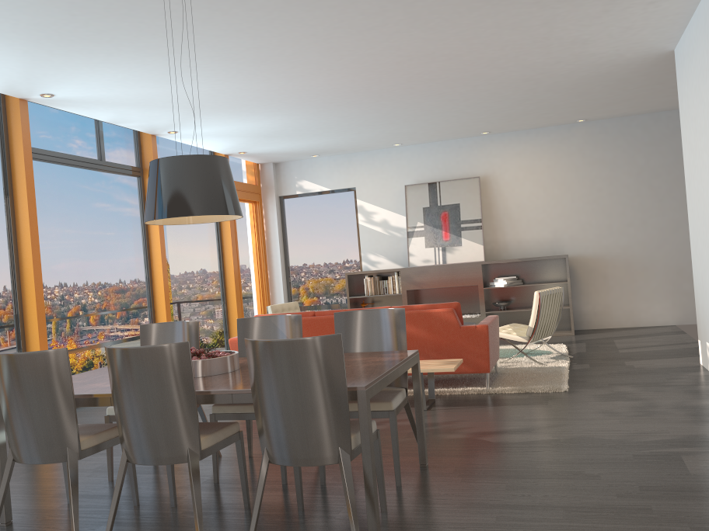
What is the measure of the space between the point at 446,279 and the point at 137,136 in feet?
15.9

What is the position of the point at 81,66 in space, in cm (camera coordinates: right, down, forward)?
(-233, -170, 587)

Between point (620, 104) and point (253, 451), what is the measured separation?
713cm

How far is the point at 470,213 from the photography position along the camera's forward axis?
1076cm

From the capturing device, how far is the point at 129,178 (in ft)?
28.2

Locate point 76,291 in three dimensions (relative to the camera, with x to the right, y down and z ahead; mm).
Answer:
(-3029, 284, 7509)

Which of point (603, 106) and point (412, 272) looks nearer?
point (603, 106)

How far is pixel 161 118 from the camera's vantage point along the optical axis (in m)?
7.97

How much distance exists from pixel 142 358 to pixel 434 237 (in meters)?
8.04

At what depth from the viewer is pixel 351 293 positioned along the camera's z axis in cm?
1105

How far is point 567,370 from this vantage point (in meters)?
7.05

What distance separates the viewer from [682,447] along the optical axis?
416 centimetres

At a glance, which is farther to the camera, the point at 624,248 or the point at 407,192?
the point at 407,192

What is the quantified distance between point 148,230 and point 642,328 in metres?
7.07

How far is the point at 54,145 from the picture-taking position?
7.37 meters

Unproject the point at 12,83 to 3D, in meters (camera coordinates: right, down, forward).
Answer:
(-3.07, -1.64, 6.18)

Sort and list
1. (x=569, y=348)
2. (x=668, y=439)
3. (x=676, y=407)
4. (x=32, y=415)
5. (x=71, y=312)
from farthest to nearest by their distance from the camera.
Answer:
(x=569, y=348) → (x=71, y=312) → (x=676, y=407) → (x=668, y=439) → (x=32, y=415)

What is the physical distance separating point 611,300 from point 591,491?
738 centimetres

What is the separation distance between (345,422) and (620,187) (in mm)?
8504

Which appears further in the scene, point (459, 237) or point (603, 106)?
point (459, 237)

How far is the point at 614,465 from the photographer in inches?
155

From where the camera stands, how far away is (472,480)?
12.7 ft

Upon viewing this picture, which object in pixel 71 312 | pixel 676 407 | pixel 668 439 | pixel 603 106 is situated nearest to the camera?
pixel 668 439
